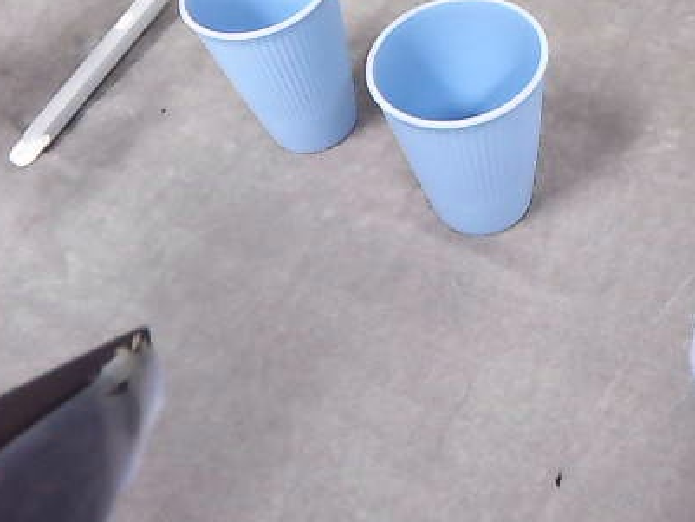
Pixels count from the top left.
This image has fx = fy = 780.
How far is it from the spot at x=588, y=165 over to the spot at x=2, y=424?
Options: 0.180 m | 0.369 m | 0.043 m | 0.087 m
0.369 m
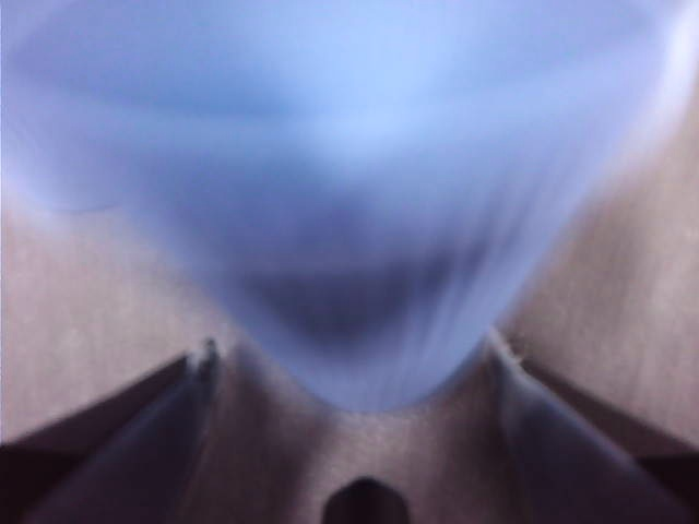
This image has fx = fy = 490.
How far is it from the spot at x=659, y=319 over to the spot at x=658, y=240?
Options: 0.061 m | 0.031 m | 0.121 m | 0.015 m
0.031 m
